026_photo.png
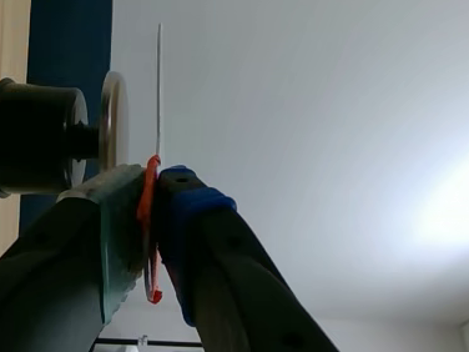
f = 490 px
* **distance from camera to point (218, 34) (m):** 1.1
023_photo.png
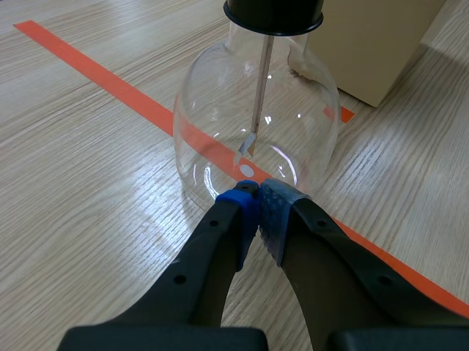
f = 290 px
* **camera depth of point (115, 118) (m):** 0.2
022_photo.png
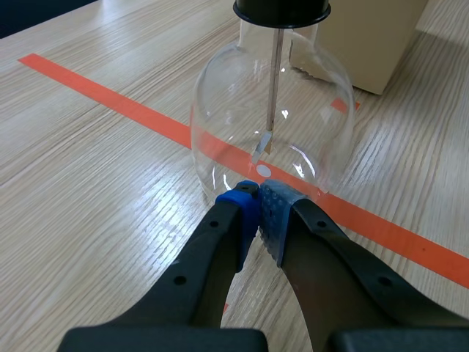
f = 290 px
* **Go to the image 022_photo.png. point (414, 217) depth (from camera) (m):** 0.2
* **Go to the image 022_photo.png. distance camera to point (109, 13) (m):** 0.4
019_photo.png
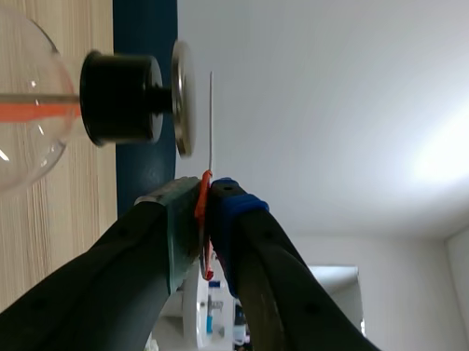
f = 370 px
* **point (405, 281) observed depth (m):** 2.4
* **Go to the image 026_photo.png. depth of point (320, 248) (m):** 2.0
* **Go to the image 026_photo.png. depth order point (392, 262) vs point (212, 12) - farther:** point (392, 262)
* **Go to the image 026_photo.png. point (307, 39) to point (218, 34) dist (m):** 0.2
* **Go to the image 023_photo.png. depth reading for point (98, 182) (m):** 0.2
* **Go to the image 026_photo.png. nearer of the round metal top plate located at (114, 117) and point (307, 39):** round metal top plate located at (114, 117)
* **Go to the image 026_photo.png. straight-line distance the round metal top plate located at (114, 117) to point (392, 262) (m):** 2.0
